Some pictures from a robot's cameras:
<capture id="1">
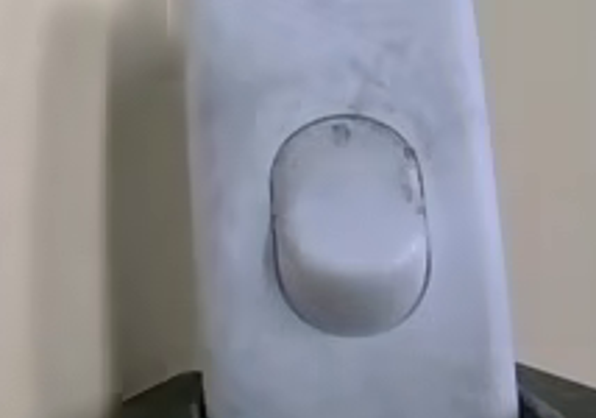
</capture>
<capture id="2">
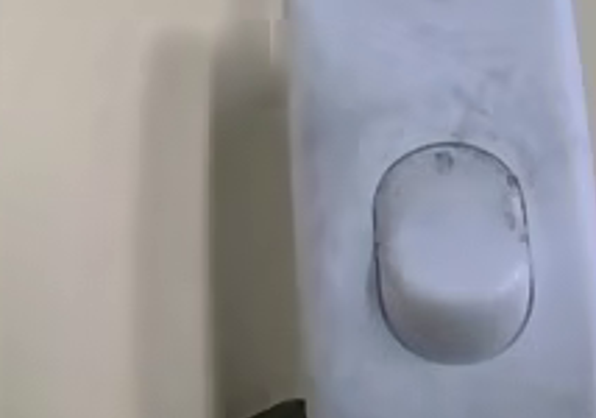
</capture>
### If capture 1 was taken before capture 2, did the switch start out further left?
Yes.

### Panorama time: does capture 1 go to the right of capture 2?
Yes.

